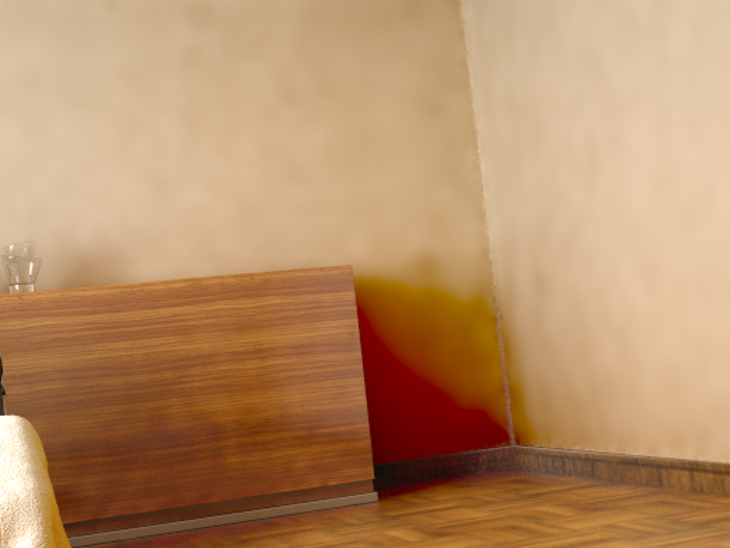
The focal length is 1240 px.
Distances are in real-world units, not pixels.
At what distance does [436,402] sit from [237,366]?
107 cm

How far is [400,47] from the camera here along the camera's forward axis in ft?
17.7

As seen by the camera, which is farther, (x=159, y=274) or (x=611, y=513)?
(x=159, y=274)

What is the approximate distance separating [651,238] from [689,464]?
76 cm

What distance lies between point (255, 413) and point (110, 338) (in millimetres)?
596

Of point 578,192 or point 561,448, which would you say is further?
point 561,448

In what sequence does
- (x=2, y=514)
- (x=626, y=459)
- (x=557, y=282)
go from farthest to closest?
(x=557, y=282) > (x=626, y=459) > (x=2, y=514)

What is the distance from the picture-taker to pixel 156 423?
449 cm

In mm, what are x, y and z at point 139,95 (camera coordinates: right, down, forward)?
(-914, -726, 5018)

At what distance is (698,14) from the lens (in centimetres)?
385

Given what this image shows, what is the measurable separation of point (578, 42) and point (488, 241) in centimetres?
116

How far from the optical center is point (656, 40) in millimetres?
4082

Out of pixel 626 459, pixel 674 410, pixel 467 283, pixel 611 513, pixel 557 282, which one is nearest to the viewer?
pixel 611 513

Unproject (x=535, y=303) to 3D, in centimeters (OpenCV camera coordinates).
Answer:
(70, 12, 509)

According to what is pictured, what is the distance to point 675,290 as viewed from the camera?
411 centimetres

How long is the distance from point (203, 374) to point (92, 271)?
701 mm

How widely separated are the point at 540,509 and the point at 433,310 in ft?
4.71

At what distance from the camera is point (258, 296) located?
4646mm

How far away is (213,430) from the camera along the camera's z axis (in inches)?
179

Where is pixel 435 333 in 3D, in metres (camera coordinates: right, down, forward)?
(0.30, 0.25, 5.33)

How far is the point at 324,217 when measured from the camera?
522cm

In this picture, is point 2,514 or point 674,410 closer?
point 2,514

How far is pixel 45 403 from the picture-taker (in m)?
4.37
